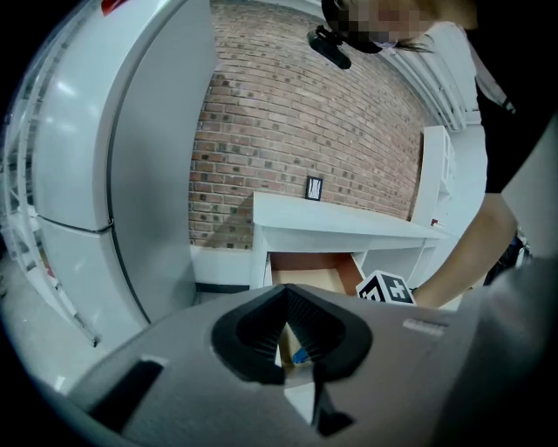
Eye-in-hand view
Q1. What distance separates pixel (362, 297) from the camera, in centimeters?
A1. roughly 17.2 cm

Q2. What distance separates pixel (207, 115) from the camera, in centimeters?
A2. roughly 58.2 cm

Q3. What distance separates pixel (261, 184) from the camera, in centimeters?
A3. roughly 77.5 cm

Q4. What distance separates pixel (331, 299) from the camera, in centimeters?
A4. roughly 7.8 cm

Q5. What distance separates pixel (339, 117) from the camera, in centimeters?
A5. roughly 75.1 cm

